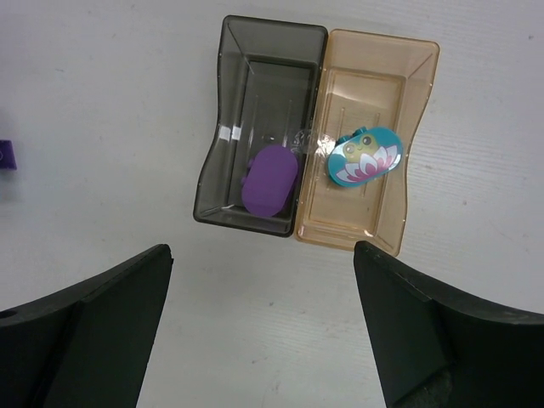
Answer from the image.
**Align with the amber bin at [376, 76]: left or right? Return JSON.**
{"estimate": "right"}

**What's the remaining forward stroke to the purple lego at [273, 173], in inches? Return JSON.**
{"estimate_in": 4.8}

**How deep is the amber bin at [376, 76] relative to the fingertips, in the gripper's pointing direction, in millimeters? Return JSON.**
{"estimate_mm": 201}

